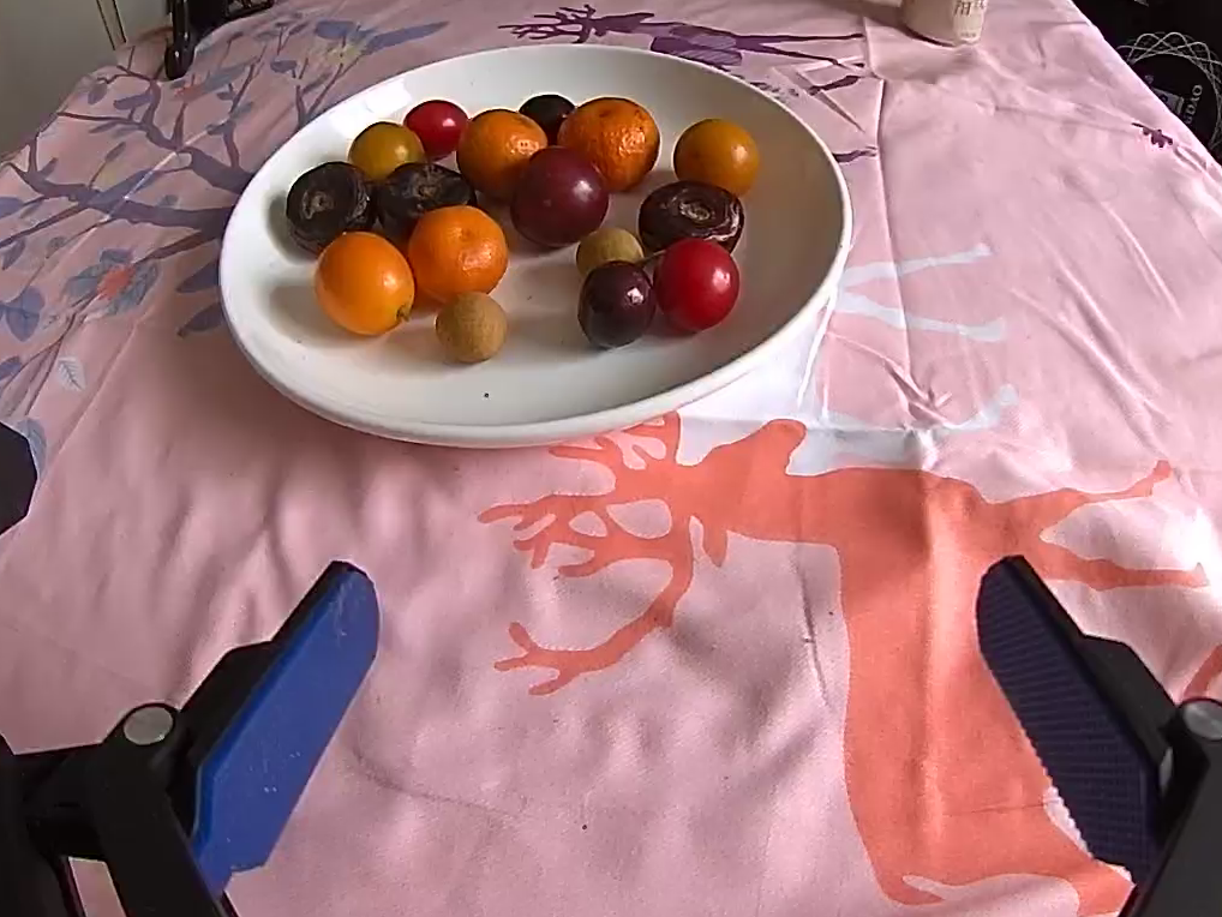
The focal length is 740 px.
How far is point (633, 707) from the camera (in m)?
0.184
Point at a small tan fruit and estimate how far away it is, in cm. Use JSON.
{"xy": [468, 325], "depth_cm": 24.3}
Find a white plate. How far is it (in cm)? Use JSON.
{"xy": [549, 384], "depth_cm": 25.0}
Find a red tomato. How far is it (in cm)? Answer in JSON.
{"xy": [695, 282], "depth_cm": 25.3}
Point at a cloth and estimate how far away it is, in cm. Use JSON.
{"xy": [682, 817], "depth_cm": 16.3}
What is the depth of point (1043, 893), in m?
0.138
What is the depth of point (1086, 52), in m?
0.493
